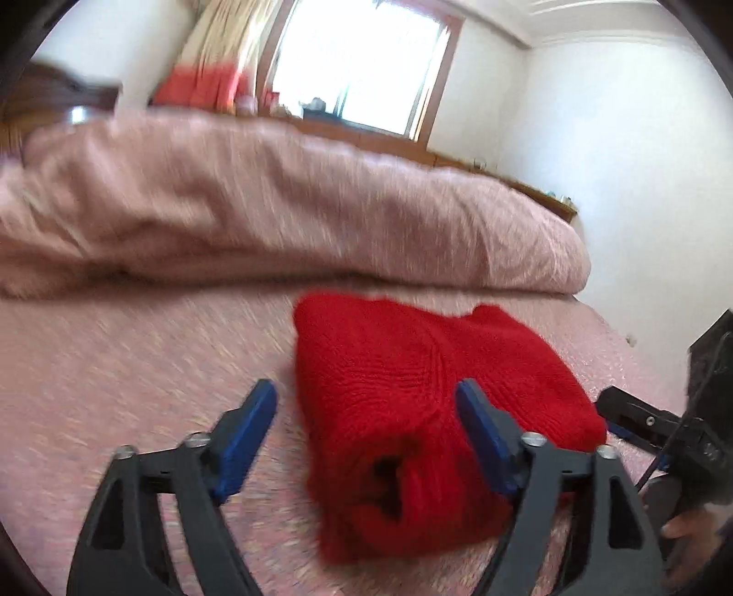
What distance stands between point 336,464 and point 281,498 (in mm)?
83

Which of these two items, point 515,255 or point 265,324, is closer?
point 265,324

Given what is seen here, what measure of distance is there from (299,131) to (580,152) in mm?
2033

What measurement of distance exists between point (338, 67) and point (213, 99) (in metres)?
1.111

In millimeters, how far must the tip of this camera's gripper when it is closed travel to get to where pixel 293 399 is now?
100

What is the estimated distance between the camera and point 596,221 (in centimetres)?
131.6

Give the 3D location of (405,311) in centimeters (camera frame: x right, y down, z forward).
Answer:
(3.0, 0.3, 22.0)

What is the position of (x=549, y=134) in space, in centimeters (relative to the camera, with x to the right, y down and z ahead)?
(148.5, -141.0, 160.5)

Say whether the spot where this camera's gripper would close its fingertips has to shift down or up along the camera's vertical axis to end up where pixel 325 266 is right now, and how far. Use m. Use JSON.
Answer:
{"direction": "up", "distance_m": 0.083}

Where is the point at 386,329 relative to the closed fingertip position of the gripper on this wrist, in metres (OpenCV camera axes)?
(0.013, -0.020, 0.054)

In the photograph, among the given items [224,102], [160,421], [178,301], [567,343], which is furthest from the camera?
[224,102]

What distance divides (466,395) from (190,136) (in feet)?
1.202

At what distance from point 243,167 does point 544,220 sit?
27.61 inches

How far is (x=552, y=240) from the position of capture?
1.792 ft

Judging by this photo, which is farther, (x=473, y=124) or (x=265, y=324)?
(x=473, y=124)

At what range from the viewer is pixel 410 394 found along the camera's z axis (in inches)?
4.95

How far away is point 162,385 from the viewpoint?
0.561 ft

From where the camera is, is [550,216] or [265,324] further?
[550,216]

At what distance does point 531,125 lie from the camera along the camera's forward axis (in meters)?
1.774

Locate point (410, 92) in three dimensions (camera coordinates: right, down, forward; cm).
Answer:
(39.8, -196.0, 199.1)

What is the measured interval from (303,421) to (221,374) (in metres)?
0.077

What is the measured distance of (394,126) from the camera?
85.59 inches

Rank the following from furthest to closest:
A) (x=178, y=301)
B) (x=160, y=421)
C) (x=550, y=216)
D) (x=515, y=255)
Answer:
1. (x=550, y=216)
2. (x=515, y=255)
3. (x=178, y=301)
4. (x=160, y=421)

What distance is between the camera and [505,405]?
13.6cm

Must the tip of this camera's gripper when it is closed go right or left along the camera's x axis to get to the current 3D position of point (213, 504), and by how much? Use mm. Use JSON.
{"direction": "left", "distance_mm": 35}

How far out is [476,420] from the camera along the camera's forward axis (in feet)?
0.286

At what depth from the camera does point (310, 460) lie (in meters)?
0.165
